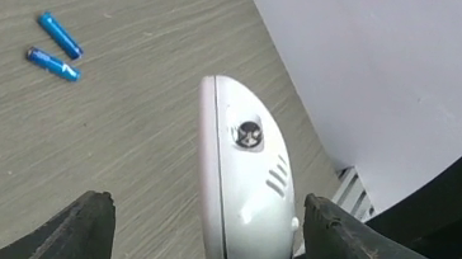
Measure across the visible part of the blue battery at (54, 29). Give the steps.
True span ≈ 4.2 cm
Edge pixels: (41, 15), (79, 56)
Span in pixels = sqrt((79 - 41)^2 + (56 - 15)^2) = 56 px
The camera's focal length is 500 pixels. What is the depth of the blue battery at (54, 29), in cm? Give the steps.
Depth = focal length * true span / span in pixels = 500 * 4.2 / 56 = 37.5 cm
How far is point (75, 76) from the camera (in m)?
0.394
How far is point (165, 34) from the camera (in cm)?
51.2
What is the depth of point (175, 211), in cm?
44.9
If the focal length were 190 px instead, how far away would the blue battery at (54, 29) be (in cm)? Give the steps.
Depth = focal length * true span / span in pixels = 190 * 4.2 / 56 = 14.2 cm
